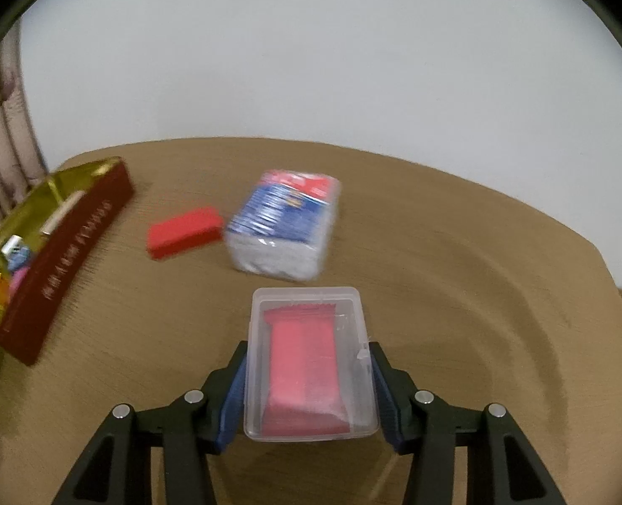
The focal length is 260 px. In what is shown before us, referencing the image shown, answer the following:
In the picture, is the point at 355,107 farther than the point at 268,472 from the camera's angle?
Yes

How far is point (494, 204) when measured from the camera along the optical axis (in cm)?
28.4

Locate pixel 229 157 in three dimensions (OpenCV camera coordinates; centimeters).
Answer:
(-10.8, -12.9, 31.8)

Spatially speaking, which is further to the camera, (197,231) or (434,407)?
(197,231)

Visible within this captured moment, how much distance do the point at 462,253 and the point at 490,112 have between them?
0.736ft

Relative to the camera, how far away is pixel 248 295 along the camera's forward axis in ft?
0.57

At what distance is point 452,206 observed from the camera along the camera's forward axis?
0.866ft

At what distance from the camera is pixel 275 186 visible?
0.20 metres

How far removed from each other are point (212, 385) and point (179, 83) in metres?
0.48

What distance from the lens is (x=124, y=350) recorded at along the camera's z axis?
0.13m

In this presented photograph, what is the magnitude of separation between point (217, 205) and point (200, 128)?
0.27 m

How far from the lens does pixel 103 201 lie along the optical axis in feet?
0.67

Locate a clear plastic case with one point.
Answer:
[311,365]

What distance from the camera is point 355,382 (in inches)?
3.56

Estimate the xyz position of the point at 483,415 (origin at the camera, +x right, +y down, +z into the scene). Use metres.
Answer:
(0.058, 0.053, 0.059)

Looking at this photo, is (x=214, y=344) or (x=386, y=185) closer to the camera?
(x=214, y=344)

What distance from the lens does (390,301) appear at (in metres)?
0.17

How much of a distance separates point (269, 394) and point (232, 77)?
1.400ft
